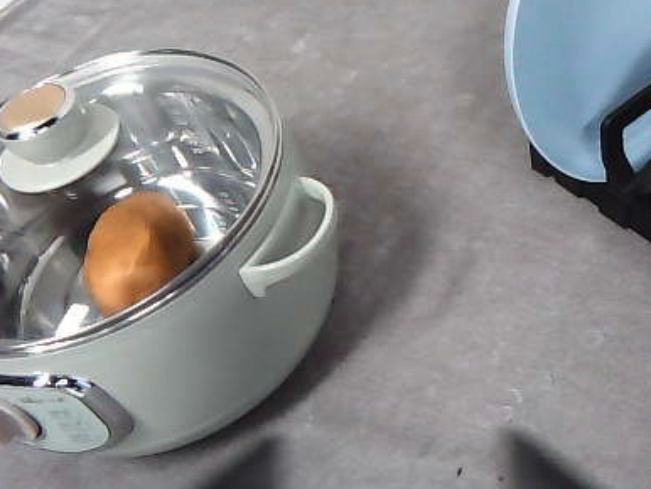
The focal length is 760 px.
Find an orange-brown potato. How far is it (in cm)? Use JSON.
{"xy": [144, 243], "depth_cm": 46.5}
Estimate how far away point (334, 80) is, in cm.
69.7
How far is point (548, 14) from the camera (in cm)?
46.3
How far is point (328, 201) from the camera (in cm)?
42.2
